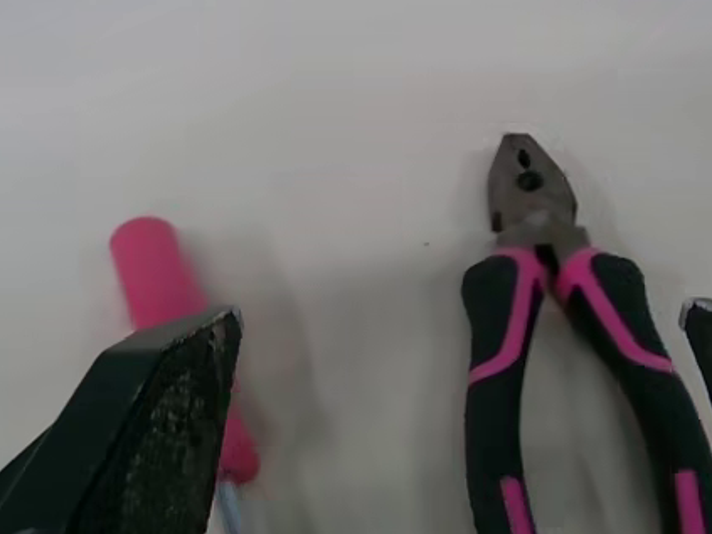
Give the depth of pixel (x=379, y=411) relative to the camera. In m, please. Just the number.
0.17
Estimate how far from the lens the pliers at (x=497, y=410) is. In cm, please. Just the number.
15
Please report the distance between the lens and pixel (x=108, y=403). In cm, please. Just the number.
7
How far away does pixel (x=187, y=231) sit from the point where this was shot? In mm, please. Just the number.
221
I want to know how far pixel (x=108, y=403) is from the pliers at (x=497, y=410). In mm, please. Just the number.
105
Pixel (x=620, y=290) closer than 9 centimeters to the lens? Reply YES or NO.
NO.
